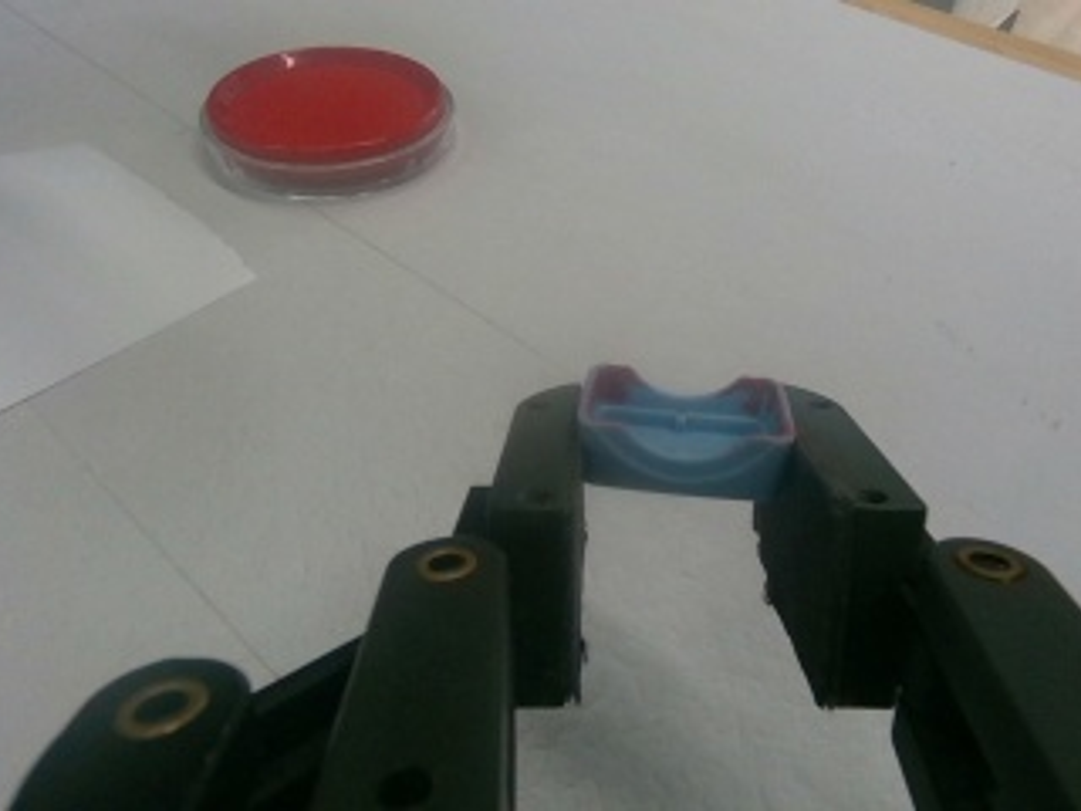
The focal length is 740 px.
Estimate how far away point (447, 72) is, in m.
0.289
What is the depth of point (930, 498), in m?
0.165
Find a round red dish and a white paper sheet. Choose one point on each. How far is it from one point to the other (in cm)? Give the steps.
Round red dish: at (322, 116), depth ≈ 23.4 cm
White paper sheet: at (52, 261), depth ≈ 19.7 cm
Offset in the image plane ≈ 8.0 cm
Depth offset = 23.4 - 19.7 = 3.7 cm
Straight-line distance = sqrt(offset in the image plane^2 + depth offset^2) = sqrt(8.0^2 + 3.7^2) = 8.8 cm
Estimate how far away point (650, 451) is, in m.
0.079
